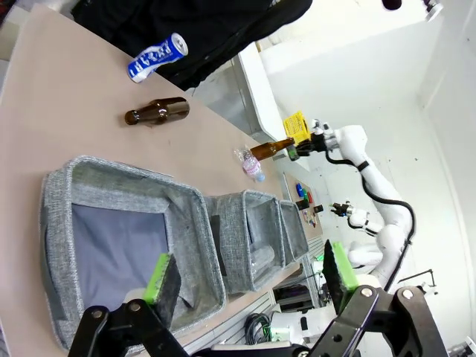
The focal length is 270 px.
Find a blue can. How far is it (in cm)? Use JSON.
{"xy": [172, 50], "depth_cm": 46.4}
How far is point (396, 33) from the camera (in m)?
1.90
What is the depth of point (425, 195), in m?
2.97
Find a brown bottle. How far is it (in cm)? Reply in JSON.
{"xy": [167, 109], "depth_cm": 52.1}
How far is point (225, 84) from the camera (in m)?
2.24
